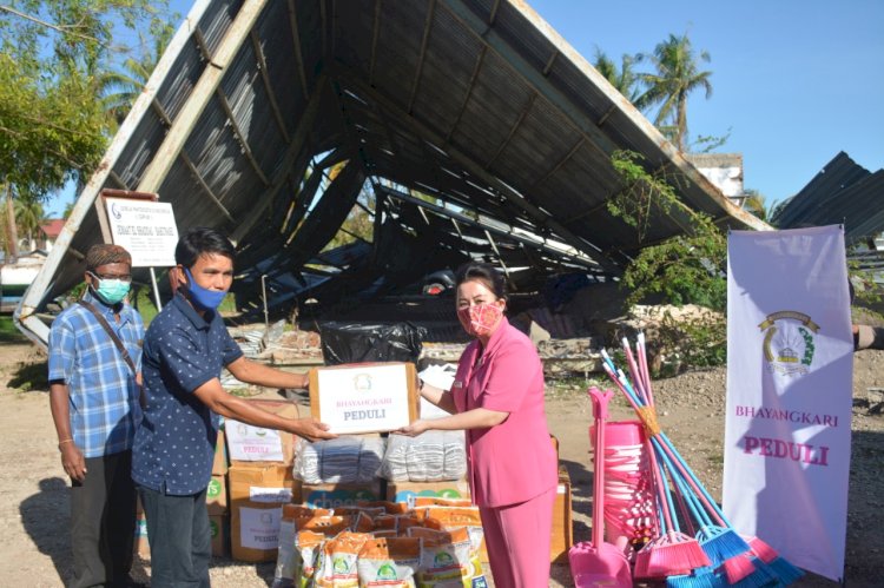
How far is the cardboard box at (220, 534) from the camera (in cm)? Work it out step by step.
Opposite edges: (218, 514), (221, 557)
Real size: about 27.5 cm
Apparent size = sqrt((221 - 218)^2 + (557 - 514)^2) = 43 px
Focal length: about 700 px
Depth = focal length * real size / apparent size = 700 * 27.5 / 43 = 447.7 cm
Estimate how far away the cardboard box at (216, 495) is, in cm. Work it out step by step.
Opposite edges: (215, 475), (217, 515)
Real size: about 25.1 cm
Apparent size = sqrt((217 - 215)^2 + (515 - 475)^2) = 40 px
Depth = focal length * real size / apparent size = 700 * 25.1 / 40 = 439.2 cm
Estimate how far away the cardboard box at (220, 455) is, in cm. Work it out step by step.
Opposite edges: (223, 431), (217, 476)
Real size: about 28.8 cm
Apparent size = sqrt((223 - 217)^2 + (476 - 431)^2) = 45 px
Depth = focal length * real size / apparent size = 700 * 28.8 / 45 = 448.0 cm
